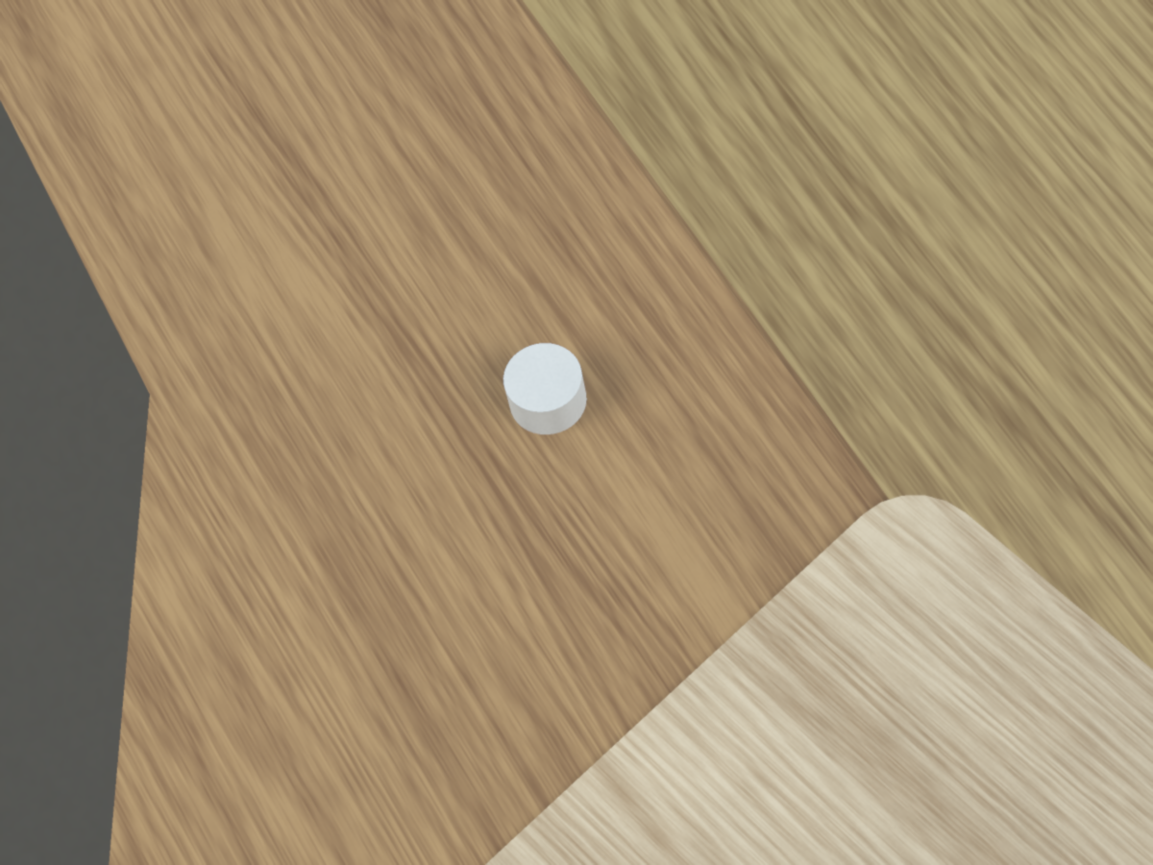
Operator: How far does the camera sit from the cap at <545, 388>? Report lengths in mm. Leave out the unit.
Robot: 634
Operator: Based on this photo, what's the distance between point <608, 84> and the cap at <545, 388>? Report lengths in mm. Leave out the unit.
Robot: 1059
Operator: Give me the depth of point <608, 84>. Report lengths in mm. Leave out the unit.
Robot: 1671
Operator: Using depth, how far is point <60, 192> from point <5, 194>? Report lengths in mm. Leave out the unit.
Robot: 281
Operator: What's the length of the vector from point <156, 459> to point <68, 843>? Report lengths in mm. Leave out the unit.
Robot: 227
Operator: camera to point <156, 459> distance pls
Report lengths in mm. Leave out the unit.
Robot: 650
